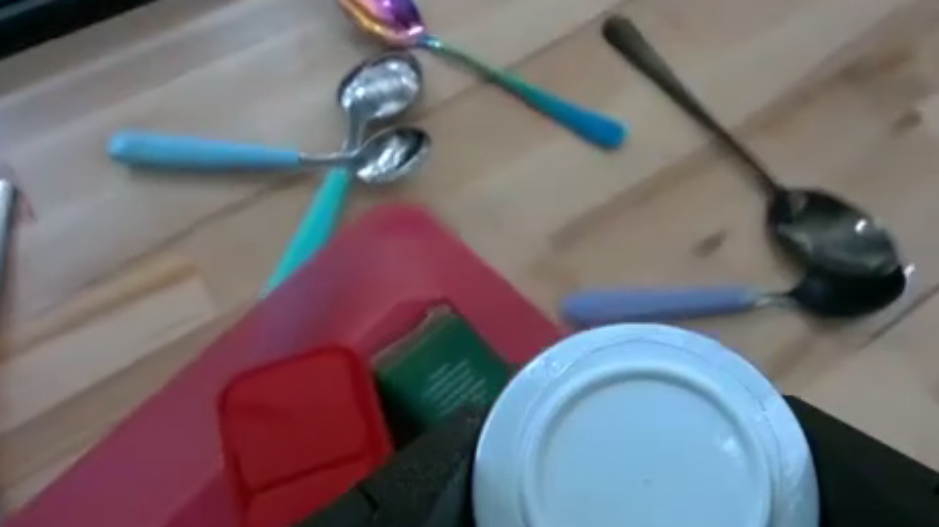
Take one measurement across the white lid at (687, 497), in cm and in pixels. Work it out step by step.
Real size ~ 4.4 cm
Edges: (473, 497), (816, 497)
Size in pixels = 816 - 473 = 343 px
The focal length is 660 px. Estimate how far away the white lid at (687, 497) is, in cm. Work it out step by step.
Distance from the camera = focal length * real size / size in pixels = 660 * 4.4 / 343 = 8.5 cm
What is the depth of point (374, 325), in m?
0.254
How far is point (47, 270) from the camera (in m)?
0.294
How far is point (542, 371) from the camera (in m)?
0.088
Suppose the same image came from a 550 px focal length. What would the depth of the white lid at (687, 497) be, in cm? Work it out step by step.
Distance from the camera = focal length * real size / size in pixels = 550 * 4.4 / 343 = 7.1 cm
